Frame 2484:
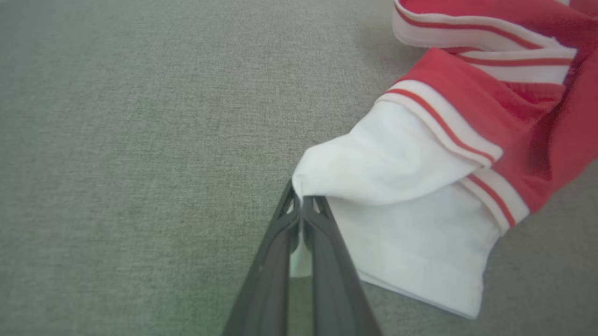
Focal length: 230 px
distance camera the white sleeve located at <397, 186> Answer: 9.9 centimetres.
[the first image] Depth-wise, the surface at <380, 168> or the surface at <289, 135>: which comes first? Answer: The surface at <380, 168>.
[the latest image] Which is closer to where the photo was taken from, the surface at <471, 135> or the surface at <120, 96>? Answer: The surface at <471, 135>.
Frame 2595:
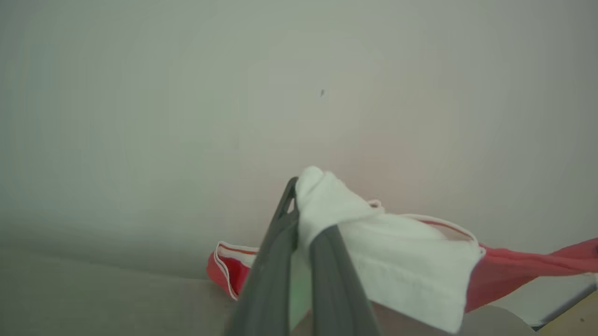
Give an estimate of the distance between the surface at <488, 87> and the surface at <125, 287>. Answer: 58.6 centimetres.
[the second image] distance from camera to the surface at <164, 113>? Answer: 28.7 centimetres.
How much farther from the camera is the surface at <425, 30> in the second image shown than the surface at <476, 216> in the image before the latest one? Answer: 18.5 centimetres.
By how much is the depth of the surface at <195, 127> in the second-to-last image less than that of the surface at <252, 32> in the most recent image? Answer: 14.0 centimetres.
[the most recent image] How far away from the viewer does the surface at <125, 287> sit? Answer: 25.2 centimetres.
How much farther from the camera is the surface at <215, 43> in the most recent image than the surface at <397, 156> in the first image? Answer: 16.2 centimetres.
